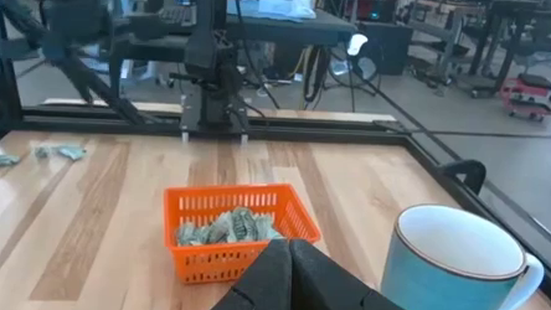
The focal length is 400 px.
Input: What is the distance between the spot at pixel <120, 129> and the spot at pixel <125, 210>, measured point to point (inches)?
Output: 10.0 in
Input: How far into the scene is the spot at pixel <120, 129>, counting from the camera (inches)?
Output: 27.9 in
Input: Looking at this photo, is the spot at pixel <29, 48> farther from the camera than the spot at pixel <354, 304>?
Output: yes
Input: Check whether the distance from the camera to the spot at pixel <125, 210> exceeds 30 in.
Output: no
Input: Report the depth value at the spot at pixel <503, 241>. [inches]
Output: 12.6 in
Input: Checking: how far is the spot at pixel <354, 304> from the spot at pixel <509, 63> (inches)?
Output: 190.3 in
